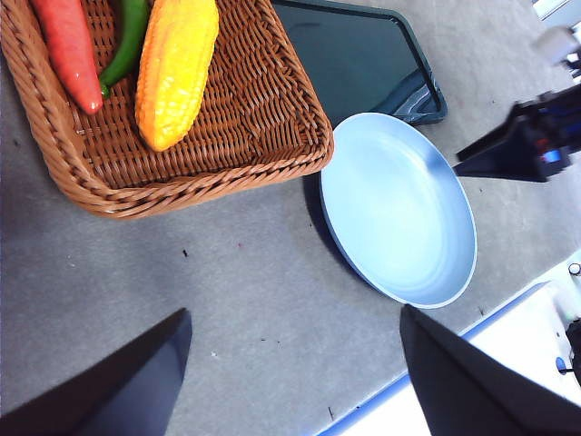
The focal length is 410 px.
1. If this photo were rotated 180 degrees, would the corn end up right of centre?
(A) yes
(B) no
(A) yes
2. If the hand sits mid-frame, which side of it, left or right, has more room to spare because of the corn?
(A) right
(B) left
(A) right
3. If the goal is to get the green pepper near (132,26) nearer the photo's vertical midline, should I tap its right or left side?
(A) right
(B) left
(B) left
